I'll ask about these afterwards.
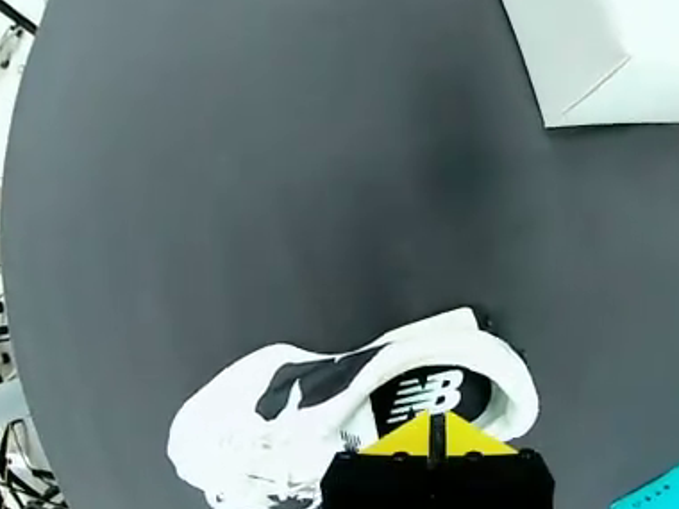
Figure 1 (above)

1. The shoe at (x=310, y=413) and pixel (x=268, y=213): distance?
16.6 centimetres
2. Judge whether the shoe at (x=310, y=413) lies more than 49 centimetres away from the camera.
no
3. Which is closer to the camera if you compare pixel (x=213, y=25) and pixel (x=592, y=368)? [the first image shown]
pixel (x=592, y=368)
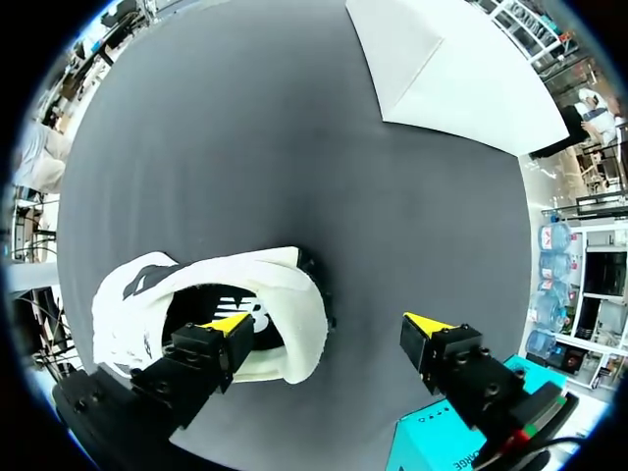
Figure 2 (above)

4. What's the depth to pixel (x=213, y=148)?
18.2 centimetres
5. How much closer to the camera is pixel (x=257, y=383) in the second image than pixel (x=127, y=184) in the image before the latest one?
15.1 centimetres
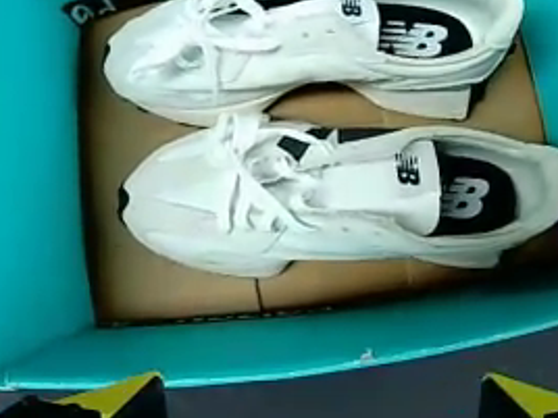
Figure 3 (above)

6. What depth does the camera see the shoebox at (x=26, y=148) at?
26.3 centimetres
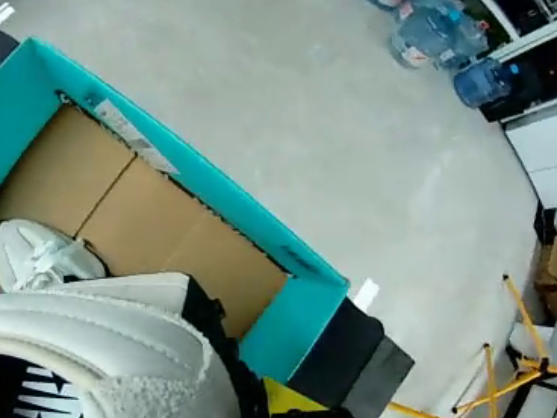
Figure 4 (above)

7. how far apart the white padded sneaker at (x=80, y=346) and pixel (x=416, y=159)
174.2 centimetres
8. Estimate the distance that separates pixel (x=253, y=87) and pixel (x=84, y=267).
118.8 centimetres
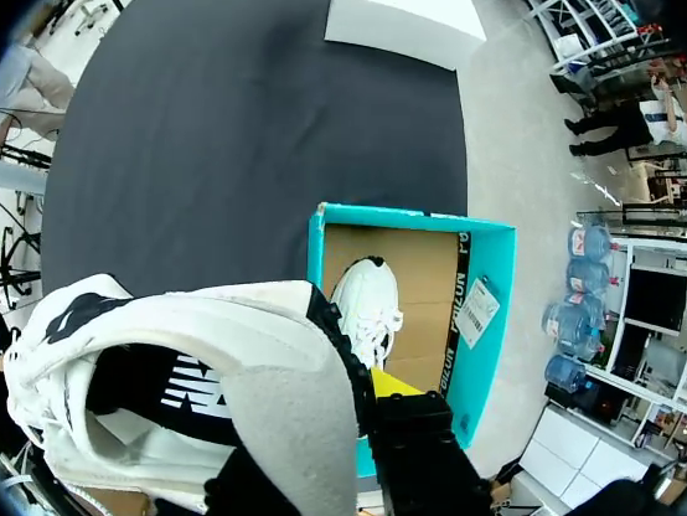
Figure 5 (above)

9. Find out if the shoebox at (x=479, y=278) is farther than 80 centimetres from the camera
no
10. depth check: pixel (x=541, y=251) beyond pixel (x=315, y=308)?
yes
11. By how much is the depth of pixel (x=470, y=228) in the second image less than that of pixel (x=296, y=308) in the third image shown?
9.8 centimetres
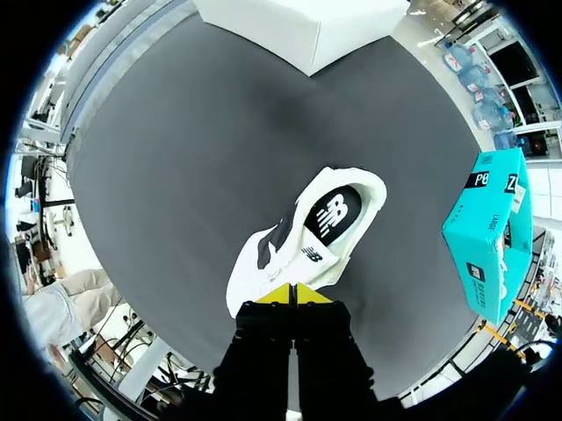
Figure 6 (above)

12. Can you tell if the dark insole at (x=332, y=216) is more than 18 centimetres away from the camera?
yes
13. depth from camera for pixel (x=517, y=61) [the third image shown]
32.0 centimetres
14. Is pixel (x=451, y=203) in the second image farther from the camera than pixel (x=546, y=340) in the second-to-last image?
no
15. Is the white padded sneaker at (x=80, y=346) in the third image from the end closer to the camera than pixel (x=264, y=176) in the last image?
yes
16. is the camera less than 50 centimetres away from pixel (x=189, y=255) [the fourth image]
yes
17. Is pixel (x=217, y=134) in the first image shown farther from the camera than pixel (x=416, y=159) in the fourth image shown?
no
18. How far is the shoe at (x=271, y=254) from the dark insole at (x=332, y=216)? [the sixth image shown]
9.6 centimetres
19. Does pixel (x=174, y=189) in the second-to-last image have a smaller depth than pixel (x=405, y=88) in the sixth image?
no
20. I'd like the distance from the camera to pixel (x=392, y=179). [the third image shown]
22.7 centimetres
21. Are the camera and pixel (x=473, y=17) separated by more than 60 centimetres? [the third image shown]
no
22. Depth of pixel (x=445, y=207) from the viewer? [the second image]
21.5 centimetres
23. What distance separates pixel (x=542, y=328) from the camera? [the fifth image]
158.2 centimetres
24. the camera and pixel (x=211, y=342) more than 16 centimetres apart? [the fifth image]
no
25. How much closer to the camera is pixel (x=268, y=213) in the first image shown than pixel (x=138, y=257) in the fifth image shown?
4.9 centimetres
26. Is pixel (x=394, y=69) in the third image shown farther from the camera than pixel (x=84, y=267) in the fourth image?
no
